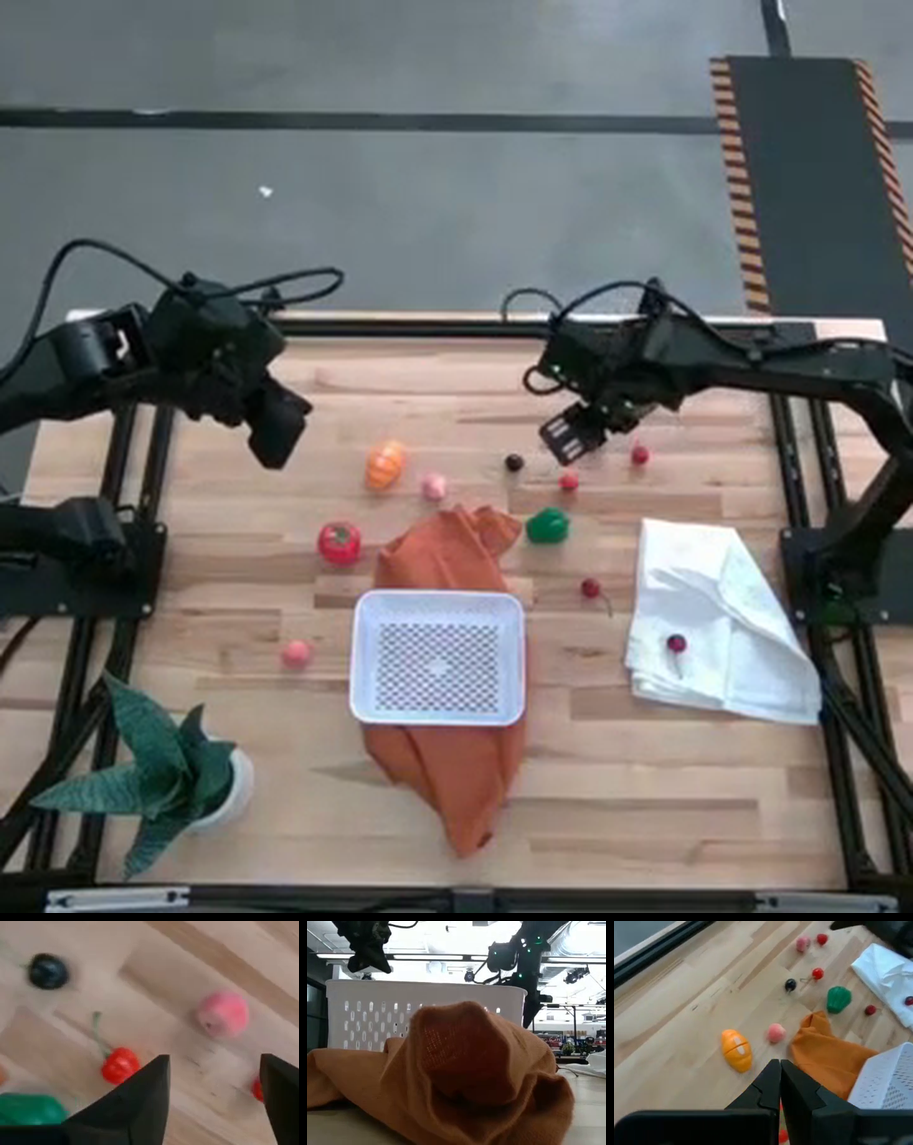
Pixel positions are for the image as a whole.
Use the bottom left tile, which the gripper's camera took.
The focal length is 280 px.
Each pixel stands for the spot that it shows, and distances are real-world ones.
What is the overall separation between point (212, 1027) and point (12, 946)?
150mm

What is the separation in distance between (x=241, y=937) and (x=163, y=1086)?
151 mm

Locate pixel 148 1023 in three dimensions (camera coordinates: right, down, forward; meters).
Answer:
(0.000, -0.007, 0.208)

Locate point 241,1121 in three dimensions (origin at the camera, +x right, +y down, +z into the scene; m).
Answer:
(0.072, 0.069, 0.215)

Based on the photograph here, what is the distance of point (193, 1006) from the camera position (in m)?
0.205

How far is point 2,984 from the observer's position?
210 millimetres

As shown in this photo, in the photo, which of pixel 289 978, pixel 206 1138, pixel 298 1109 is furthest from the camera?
pixel 206 1138

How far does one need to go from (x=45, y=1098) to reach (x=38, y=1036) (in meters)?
0.044

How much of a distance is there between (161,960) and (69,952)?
6.4cm

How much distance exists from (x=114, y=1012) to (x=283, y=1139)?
0.492 ft

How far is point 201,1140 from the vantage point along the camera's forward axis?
0.720ft

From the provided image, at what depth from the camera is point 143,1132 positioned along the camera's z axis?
0.230ft

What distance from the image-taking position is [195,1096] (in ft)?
0.705

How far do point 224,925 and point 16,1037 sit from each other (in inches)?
6.62

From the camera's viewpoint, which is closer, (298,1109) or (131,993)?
(298,1109)

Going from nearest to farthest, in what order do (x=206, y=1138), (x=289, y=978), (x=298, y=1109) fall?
(x=298, y=1109), (x=289, y=978), (x=206, y=1138)

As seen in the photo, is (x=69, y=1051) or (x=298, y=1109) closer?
(x=298, y=1109)

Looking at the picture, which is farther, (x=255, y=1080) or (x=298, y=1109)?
(x=255, y=1080)

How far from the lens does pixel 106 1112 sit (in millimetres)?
66

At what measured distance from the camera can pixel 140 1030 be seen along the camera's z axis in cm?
21.0

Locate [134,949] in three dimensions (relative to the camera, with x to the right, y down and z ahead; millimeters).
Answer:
(-11, -59, 201)

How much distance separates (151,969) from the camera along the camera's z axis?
20.3 cm

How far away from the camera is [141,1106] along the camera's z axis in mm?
68
